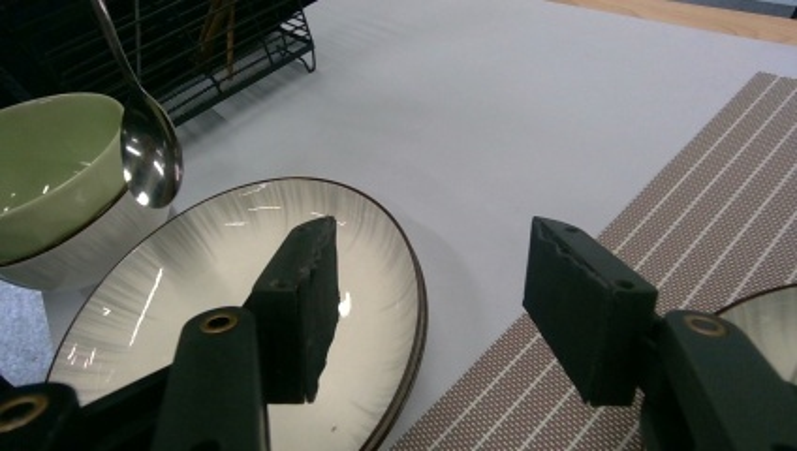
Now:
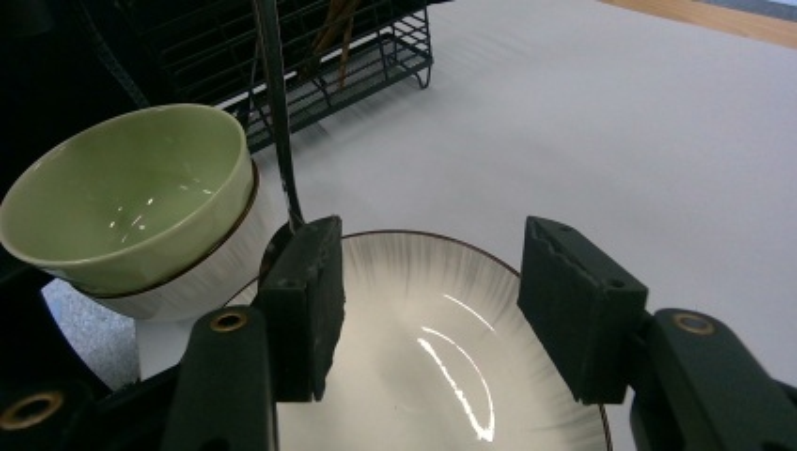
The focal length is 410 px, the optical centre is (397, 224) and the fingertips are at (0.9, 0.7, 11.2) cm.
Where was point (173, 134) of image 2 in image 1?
[58, 122]
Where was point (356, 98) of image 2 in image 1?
[246, 83]
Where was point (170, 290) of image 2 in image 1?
[66, 253]
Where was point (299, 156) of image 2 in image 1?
[198, 142]
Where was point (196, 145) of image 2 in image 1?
[83, 130]
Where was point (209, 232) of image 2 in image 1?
[95, 196]
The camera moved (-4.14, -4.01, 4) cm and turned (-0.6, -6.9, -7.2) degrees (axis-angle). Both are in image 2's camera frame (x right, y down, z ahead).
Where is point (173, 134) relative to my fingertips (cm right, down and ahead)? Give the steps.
Same point in image 1: (58, 122)
Lens distortion: small
Without the rotation = (58, 122) rotated by (0.6, 6.9, 7.2) degrees = (147, 91)
Shift in y = 91 − 134 = -43 px
Pixels from centre = 91 − 224 = -133 px
Depth = (focal length × move down − pixels from centre × move ahead) ÷ shift = (410 × (-4.01) − (-133) × 4) ÷ (-43) = (-1644.1 − (-532)) ÷ (-43) = -1112.1 ÷ (-43) = 25.9 cm
Right of the camera = (x − centre x) × depth ÷ focal length = (173 − 397) × 25.9 ÷ 410 = -14.2 cm
Down from the camera = (y − centre y) × depth ÷ focal length = (134 − 224) × 25.9 ÷ 410 = -5.7 cm
Offset = (right, down, depth) − fingertips = (-14.2, -5.7, 25.9) − (0.9, 0.7, 11.2) = (-15.1, -6.4, 14.7) cm
Between the fingers? no
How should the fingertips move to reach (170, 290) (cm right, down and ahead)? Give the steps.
Same point in image 1: (66, 253)
Lens distortion: small
Without the rotation = (66, 253) rotated by (0.6, 6.9, 7.2) degrees = (140, 211)
Shift in y = 211 − 290 = -79 px
Pixels from centre = 211 − 224 = -13 px
Depth = (focal length × move down − pixels from centre × move ahead) ÷ shift = (410 × (-4.01) − (-13) × 4) ÷ (-79) = (-1644.1 − (-52)) ÷ (-79) = -1592.1 ÷ (-79) = 20.2 cm
Right of the camera = (x − centre x) × depth ÷ focal length = (170 − 397) × 20.2 ÷ 410 = -11.2 cm
Down from the camera = (y − centre y) × depth ÷ focal length = (290 − 224) × 20.2 ÷ 410 = 3.3 cm
Offset = (right, down, depth) − fingertips = (-11.2, 3.3, 20.2) − (0.9, 0.7, 11.2) = (-12.1, 2.6, 9.0) cm
Between the fingers? no
